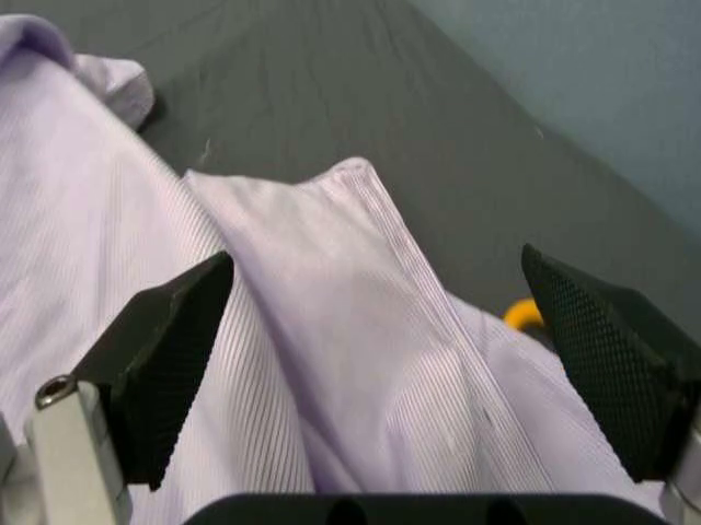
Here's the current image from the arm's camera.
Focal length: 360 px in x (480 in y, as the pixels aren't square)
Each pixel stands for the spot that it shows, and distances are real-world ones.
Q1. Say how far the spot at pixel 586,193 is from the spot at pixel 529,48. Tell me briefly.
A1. Straight line: 120 mm.

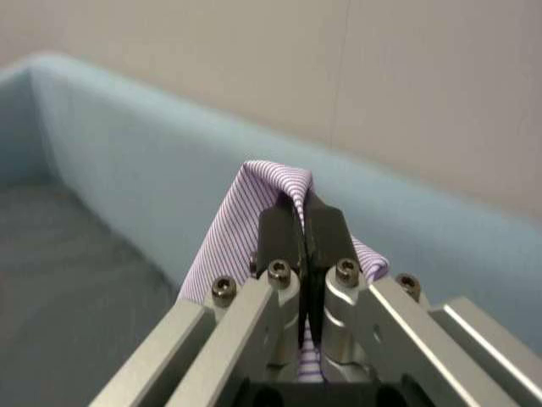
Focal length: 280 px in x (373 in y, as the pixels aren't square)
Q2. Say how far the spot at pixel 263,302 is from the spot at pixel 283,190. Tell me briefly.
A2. Straight line: 64 mm.

